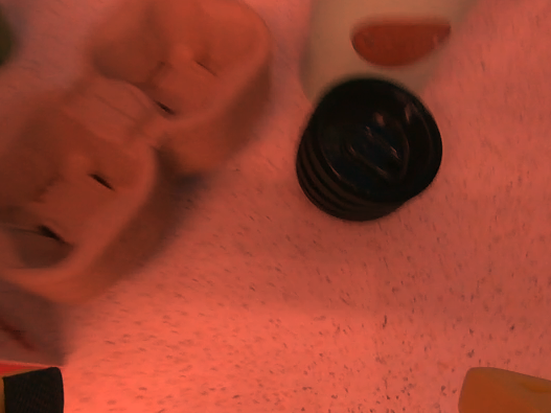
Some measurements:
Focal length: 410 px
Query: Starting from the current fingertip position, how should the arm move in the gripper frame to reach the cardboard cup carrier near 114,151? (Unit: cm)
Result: 8 cm to the left, 1 cm up, 16 cm forward.
